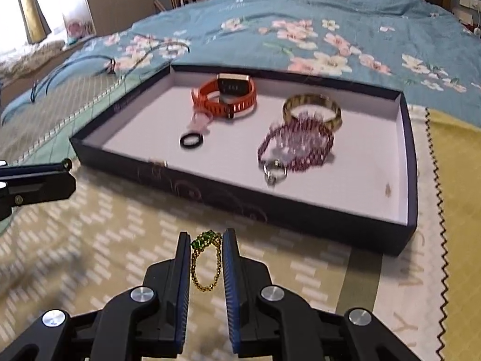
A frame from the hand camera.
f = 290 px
right or left: where does the orange watch have to go to get to the tray near <359, 200>? -> right
Would the gripper, opening to 3.1 cm, be wide enough for the orange watch? (yes/no) -> no
Is the orange watch farther from the camera than the tray near <359, 200>? Answer farther if so, closer if not. -> farther
For moving the orange watch to the tray near <359, 200>, state the direction in the image: up or down. -> down
